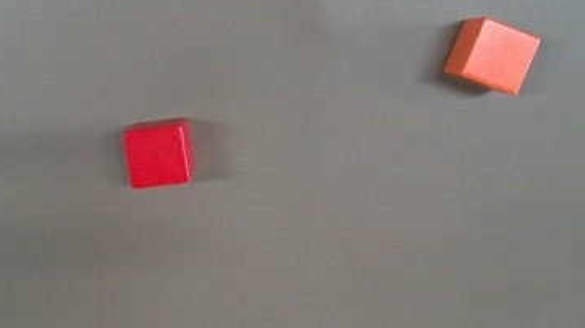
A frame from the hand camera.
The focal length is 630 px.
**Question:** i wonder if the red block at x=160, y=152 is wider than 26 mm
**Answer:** yes

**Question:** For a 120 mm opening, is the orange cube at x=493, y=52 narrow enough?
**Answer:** yes

